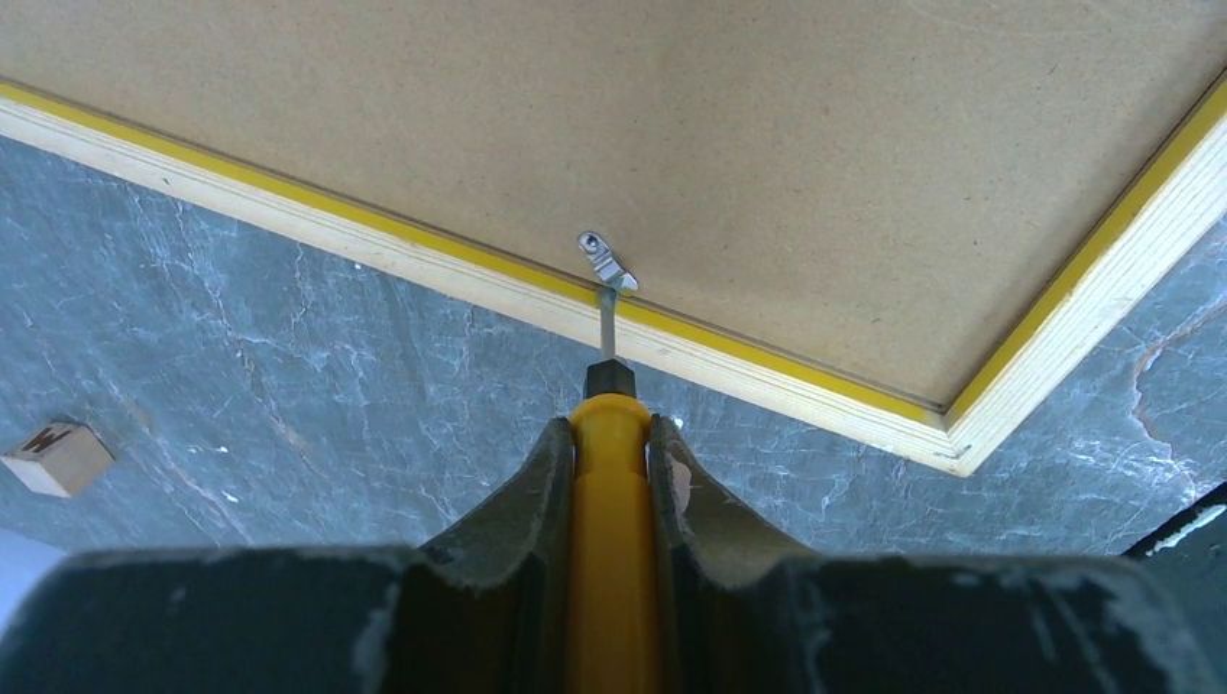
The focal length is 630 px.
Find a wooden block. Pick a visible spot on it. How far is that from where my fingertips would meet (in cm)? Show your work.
Where the fingertips would meet: at (615, 427), depth ≈ 14.9 cm
Wooden block: at (61, 459), depth ≈ 34.6 cm
Forward = object depth - fingertip depth = 34.6 - 14.9 = 19.7 cm
Right of the fingertips ≈ -31.2 cm
Down from the fingertips ≈ 4.3 cm
Distance = √(forward² + right² + down²) = √(19.7² + (-31.2)² + 4.3²) = 37.1 cm
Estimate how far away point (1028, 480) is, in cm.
21.0
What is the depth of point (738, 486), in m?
0.248
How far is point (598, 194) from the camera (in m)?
0.178
